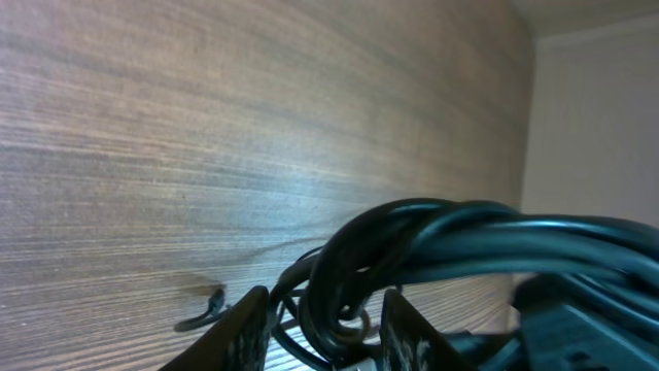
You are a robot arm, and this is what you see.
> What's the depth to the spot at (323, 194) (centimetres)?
about 34.5 cm
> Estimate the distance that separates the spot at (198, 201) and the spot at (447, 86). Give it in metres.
about 0.408 m
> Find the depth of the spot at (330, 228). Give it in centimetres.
about 35.4 cm
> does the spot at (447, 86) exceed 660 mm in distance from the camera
no
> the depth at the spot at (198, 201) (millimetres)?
about 256 mm
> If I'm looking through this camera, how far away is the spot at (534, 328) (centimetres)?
about 9.6 cm
